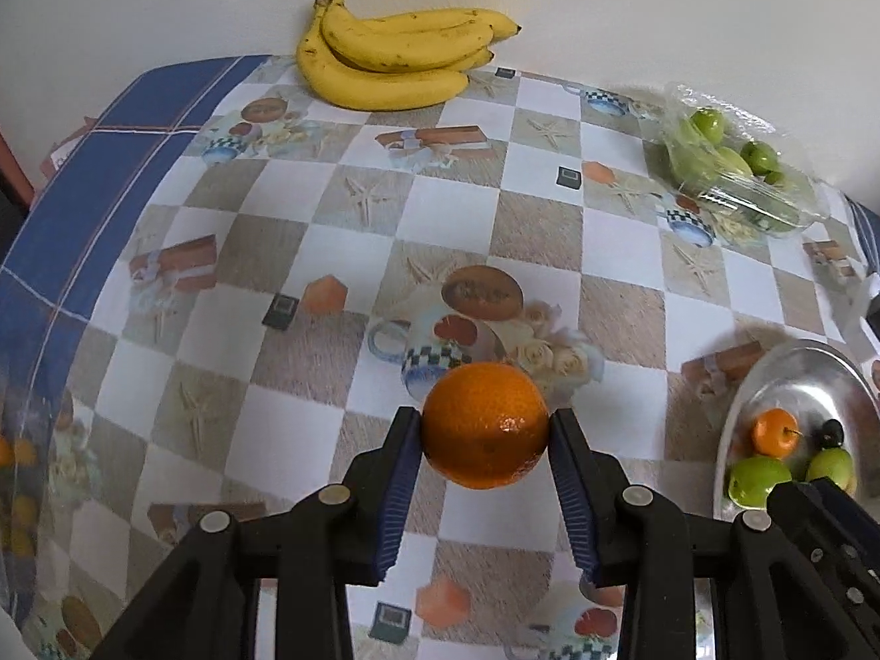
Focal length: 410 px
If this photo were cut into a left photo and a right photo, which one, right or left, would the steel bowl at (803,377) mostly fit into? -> right
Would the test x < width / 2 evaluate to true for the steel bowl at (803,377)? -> no
